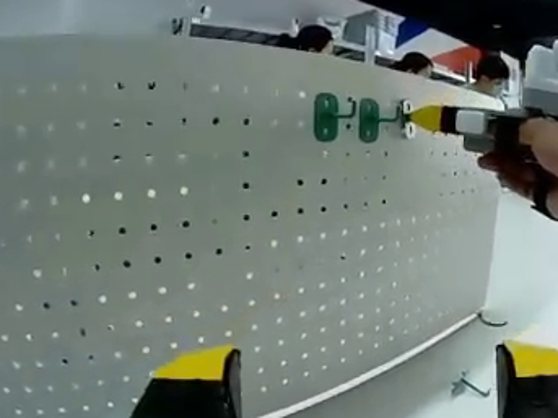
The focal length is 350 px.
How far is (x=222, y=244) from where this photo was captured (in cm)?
28.0

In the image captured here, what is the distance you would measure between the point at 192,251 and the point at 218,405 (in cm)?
20.0

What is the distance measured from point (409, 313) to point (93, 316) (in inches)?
14.30

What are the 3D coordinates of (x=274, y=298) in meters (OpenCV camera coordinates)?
(-0.007, 0.082, 0.312)

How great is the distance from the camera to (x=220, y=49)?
0.246 meters

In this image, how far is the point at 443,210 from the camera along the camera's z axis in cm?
40.5

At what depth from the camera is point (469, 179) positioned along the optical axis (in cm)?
42.2

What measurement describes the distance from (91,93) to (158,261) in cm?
13.4

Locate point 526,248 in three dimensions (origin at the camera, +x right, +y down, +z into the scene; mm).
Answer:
(703, 126, 804)

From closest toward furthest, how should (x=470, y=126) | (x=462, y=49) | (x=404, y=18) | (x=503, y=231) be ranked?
(x=470, y=126)
(x=503, y=231)
(x=404, y=18)
(x=462, y=49)

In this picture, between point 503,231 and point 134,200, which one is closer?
point 134,200

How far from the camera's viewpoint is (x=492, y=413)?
28.3 cm

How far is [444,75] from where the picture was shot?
124.46 inches

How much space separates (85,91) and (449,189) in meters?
0.414

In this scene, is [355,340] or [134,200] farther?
[355,340]

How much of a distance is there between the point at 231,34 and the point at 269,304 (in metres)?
2.425

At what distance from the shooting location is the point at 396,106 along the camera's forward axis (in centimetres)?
33.5

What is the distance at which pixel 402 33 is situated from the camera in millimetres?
3598

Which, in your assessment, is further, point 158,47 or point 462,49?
point 462,49

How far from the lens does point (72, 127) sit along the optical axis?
21.0 cm

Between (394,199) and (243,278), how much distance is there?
0.605ft

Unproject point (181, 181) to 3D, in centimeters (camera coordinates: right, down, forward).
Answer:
(-7.5, -2.0, 25.6)

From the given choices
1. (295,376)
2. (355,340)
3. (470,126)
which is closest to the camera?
(470,126)
